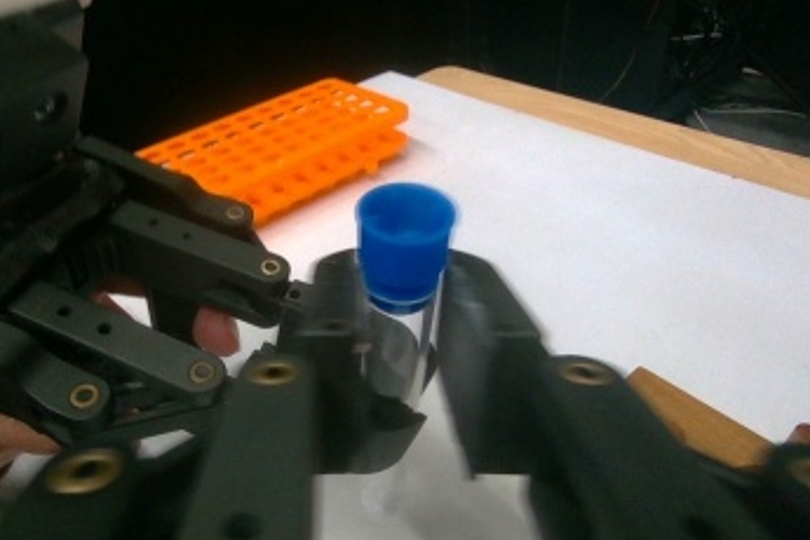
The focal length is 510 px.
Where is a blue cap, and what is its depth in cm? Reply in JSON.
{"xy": [407, 214], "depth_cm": 7.5}
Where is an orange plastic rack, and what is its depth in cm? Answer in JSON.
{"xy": [268, 156], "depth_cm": 39.8}
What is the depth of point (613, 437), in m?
0.057
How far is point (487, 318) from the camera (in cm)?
7.8
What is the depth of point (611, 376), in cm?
6.8
